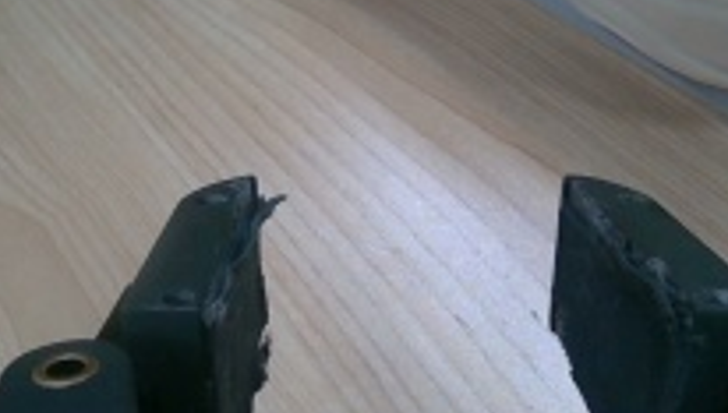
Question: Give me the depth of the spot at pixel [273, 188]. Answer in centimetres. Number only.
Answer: 21.7

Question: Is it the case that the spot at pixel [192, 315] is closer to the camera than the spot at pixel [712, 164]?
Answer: yep

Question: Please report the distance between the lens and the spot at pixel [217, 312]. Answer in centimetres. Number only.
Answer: 7.4

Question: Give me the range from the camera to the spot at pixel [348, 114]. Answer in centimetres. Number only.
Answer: 22.5

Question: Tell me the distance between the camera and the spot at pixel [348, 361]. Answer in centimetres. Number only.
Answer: 18.8

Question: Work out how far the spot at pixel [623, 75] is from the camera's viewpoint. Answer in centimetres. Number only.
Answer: 21.2

